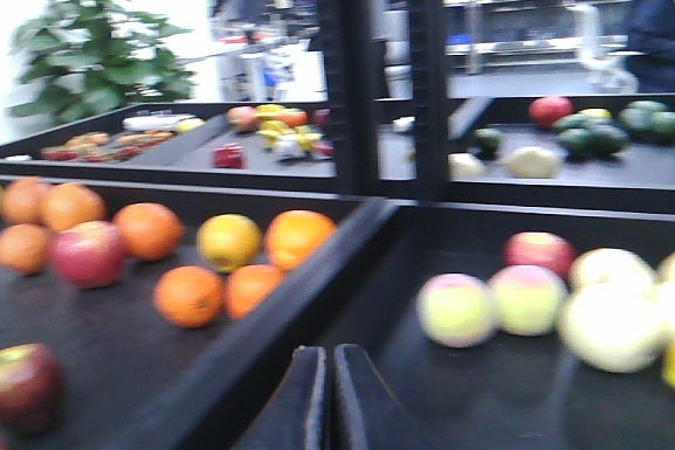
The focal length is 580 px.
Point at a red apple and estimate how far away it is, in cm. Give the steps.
Location: (16, 380)
Opposite edges: (11, 348), (28, 434)
Apparent span = √((28 - 11)² + (434 - 348)²) = 88 px
Actual span ≈ 8.0 cm
Distance from the camera = focal length · actual span / apparent span = 580 · 8.0 / 88 = 52.7 cm
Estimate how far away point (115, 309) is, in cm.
77.9
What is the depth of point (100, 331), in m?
0.725
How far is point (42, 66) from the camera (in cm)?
283.4
